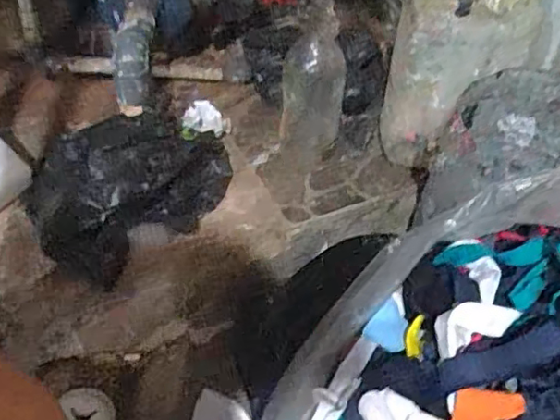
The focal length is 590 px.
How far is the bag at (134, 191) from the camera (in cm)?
85.8
